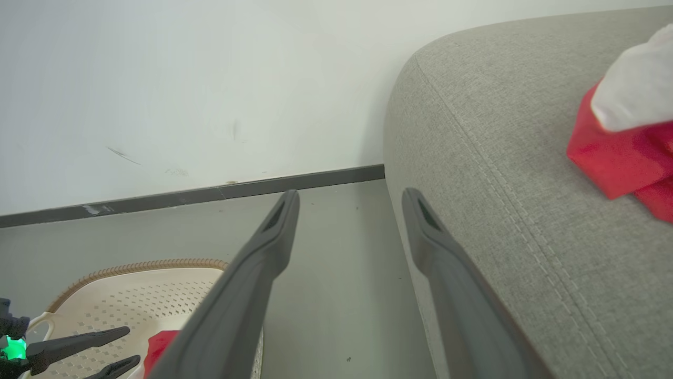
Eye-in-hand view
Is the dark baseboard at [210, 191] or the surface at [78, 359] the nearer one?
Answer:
The surface at [78, 359]
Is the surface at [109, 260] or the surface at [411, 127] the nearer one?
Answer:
The surface at [411, 127]
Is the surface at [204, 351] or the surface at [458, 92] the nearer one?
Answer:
The surface at [204, 351]
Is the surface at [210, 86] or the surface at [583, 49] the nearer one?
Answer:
The surface at [583, 49]
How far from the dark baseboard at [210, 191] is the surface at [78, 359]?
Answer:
Around 36.5 centimetres
